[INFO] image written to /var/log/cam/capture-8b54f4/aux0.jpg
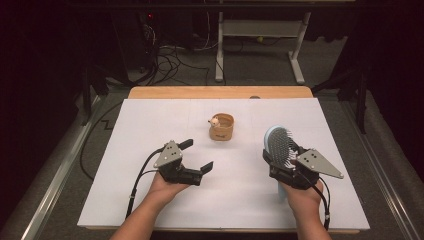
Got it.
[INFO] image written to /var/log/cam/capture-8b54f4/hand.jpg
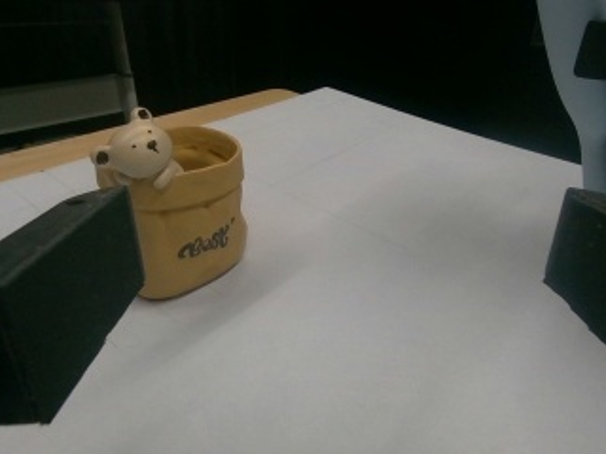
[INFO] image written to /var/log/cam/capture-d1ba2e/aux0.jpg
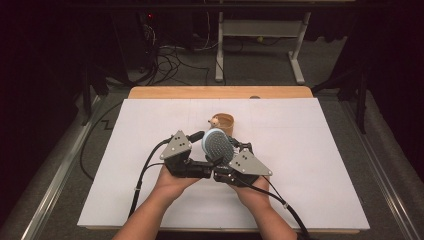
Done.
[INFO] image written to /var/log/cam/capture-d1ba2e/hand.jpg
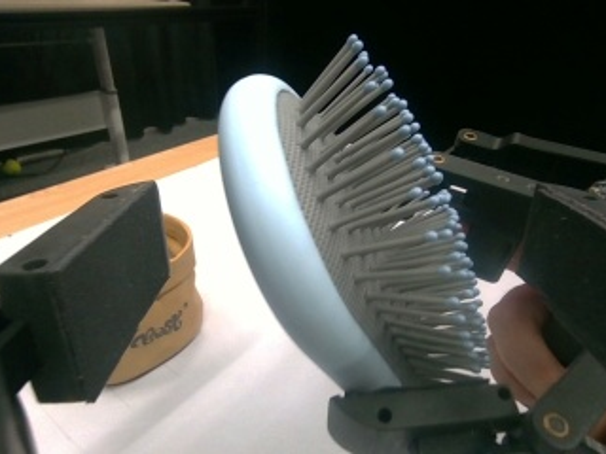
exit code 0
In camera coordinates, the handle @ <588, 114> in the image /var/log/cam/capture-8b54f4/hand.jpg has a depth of 19.9 centimetres.
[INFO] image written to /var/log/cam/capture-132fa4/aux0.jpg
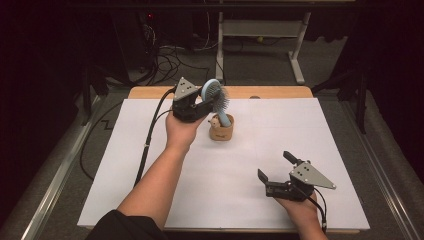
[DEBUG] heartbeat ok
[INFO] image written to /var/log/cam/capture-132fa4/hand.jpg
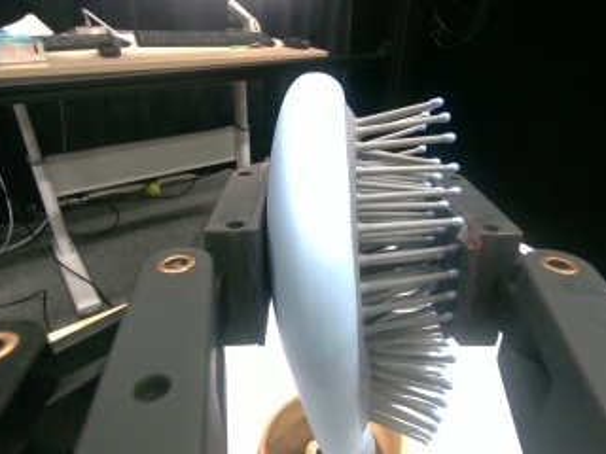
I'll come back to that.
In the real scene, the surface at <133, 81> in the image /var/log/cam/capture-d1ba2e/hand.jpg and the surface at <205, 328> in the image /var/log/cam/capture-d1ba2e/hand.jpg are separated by 212.8 centimetres, point to point.
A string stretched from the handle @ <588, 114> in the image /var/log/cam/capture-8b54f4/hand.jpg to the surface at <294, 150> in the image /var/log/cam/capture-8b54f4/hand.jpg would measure 27.7 centimetres.
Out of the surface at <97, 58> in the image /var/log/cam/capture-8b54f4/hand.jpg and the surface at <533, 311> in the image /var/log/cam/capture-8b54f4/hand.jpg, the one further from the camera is the surface at <97, 58> in the image /var/log/cam/capture-8b54f4/hand.jpg.
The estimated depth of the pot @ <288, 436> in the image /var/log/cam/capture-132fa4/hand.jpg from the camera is 23.2 centimetres.
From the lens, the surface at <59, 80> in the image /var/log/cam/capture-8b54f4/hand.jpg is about 155.2 centimetres away.
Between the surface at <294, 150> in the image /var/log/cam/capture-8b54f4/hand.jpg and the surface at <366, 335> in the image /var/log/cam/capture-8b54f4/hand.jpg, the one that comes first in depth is the surface at <366, 335> in the image /var/log/cam/capture-8b54f4/hand.jpg.
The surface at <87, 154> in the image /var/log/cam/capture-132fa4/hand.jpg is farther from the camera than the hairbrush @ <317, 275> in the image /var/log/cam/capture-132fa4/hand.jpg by 142.2 centimetres.
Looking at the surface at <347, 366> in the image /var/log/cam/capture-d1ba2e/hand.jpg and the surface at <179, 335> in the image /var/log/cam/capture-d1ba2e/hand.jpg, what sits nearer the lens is the surface at <347, 366> in the image /var/log/cam/capture-d1ba2e/hand.jpg.
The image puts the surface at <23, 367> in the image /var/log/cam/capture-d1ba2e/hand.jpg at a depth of 6.8 centimetres.
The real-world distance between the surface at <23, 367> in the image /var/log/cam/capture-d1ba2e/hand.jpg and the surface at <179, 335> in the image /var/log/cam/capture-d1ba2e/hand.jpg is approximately 20.3 centimetres.
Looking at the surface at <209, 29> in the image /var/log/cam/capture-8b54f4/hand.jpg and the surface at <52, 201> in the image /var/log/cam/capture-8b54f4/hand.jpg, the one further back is the surface at <209, 29> in the image /var/log/cam/capture-8b54f4/hand.jpg.
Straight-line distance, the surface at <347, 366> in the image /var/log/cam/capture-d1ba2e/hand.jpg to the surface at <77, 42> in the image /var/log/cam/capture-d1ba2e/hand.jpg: 186.5 centimetres.
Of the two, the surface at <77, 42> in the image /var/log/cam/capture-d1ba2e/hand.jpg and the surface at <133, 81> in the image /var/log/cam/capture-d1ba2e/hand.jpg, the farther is the surface at <133, 81> in the image /var/log/cam/capture-d1ba2e/hand.jpg.
